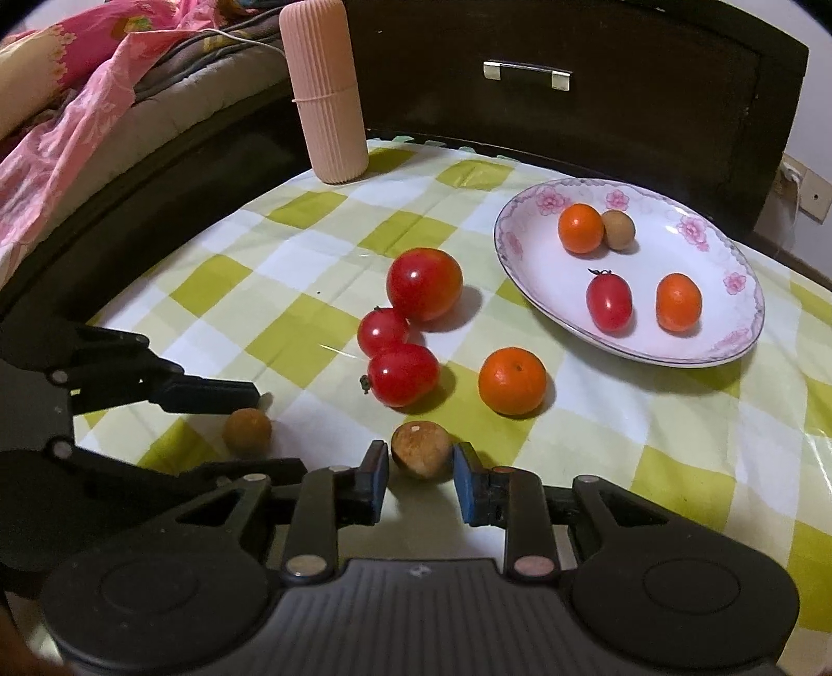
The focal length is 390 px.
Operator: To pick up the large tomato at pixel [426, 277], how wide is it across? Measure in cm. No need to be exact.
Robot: ~4 cm.
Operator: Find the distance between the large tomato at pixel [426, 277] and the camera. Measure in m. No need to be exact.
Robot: ~0.20 m.
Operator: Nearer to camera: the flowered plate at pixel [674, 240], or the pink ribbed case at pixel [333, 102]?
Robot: The flowered plate.
